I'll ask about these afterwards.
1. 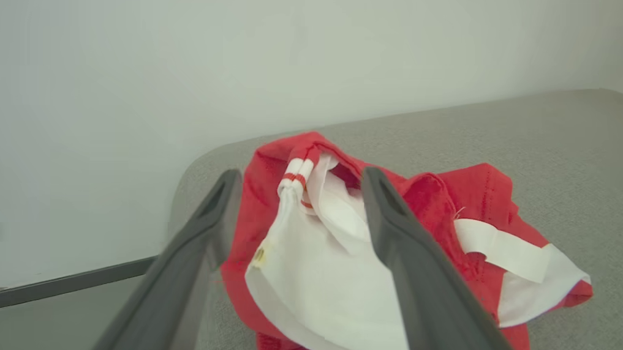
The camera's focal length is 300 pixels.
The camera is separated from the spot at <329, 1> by 39.2 centimeters.
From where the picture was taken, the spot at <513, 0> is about 48.0 centimeters away.
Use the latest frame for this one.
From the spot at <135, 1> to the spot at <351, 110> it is 35.4 centimeters.
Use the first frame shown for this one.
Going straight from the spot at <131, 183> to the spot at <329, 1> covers 41.3 centimeters.
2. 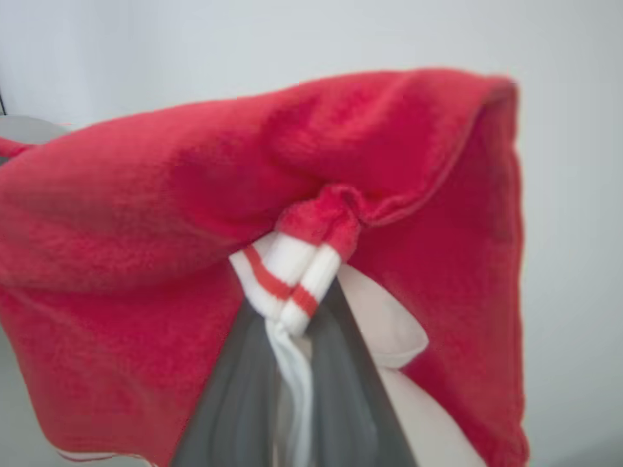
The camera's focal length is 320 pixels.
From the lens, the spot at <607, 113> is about 34.6 centimeters away.
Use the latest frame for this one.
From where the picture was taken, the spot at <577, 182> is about 38.0 centimeters away.
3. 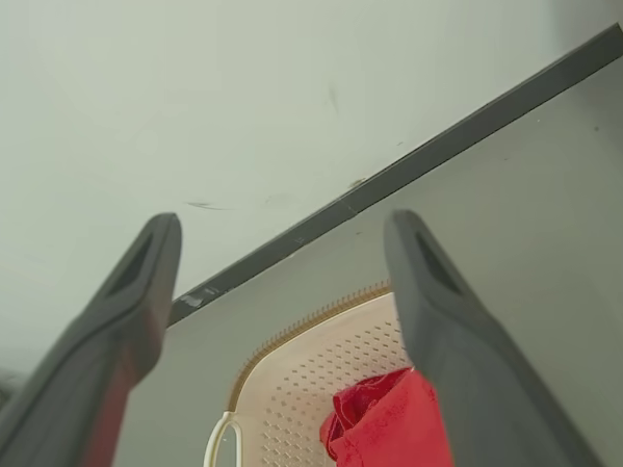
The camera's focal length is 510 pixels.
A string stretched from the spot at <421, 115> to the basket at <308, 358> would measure 32.0 centimeters.
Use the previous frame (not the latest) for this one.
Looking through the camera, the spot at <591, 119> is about 35.6 centimeters away.
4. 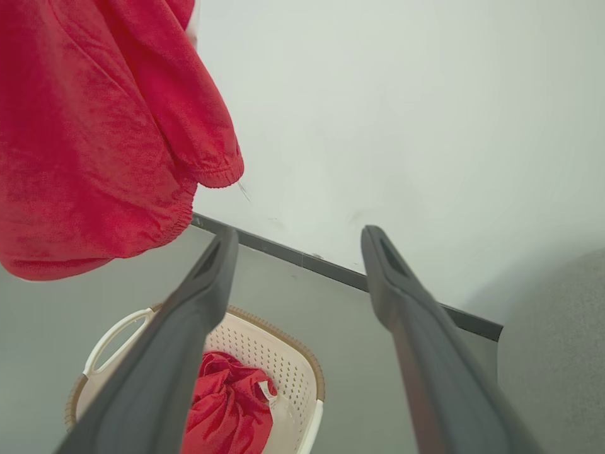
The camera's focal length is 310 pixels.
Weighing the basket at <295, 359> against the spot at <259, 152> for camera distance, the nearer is the basket at <295, 359>.
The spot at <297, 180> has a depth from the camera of 57.3 centimeters.
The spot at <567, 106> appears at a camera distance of 34.5 centimeters.
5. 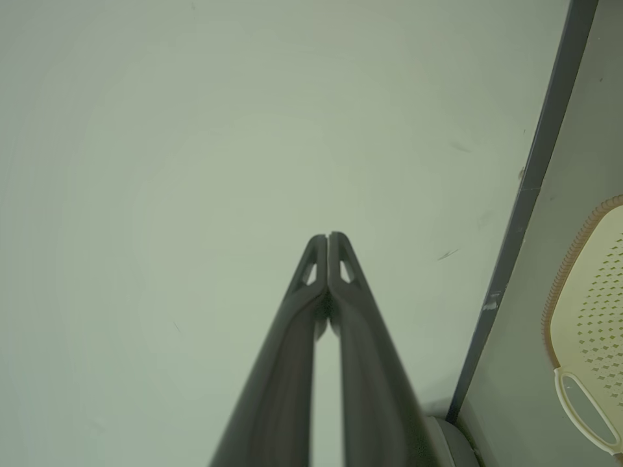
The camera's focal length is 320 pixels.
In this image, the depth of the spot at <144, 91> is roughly 44.5 centimeters.
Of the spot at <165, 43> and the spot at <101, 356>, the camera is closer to the spot at <165, 43>.
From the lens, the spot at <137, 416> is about 97.1 centimeters away.
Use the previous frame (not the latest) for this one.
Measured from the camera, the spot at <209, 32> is 47.2 centimeters away.
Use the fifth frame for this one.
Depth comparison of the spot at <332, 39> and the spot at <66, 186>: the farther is the spot at <66, 186>.
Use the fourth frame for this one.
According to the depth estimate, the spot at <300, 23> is 41.2 centimeters from the camera.
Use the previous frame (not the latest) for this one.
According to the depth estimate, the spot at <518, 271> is 48.7 centimeters from the camera.
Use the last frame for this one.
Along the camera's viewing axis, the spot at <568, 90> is 49.6 centimeters out.
